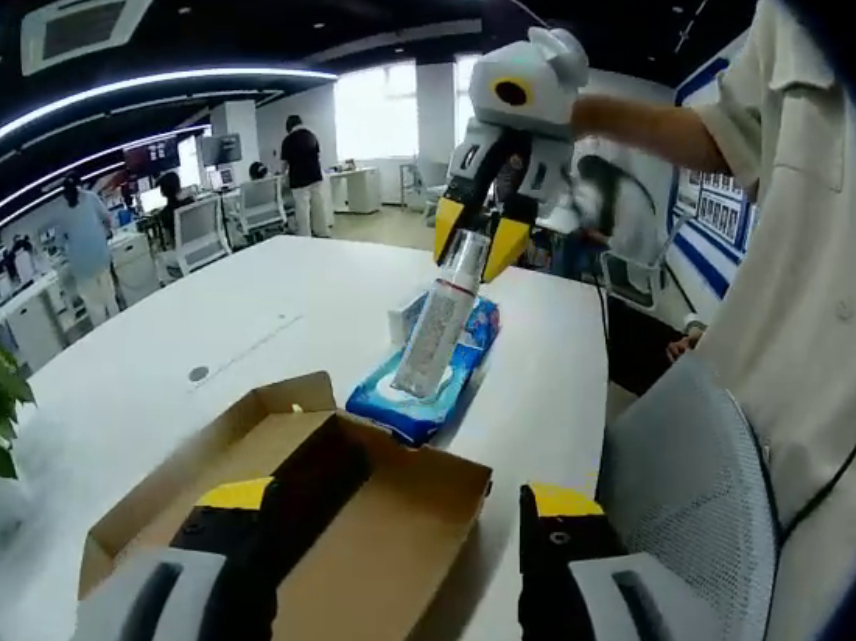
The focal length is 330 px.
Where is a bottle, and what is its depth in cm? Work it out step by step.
Position in the image: (444, 324)
Edges: (410, 393), (479, 233)
Size in the image = sqrt((479 - 410)^2 + (393 - 233)^2) = 174 px
Real size ≈ 12.2 cm
Depth = focal length * real size / size in the image = 330 * 12.2 / 174 = 23.1 cm
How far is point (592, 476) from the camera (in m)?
0.30
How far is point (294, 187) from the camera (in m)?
3.13
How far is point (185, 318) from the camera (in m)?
0.67
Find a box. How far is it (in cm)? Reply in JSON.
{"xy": [307, 512], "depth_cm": 27.5}
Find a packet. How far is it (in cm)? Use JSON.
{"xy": [420, 411], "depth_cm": 36.6}
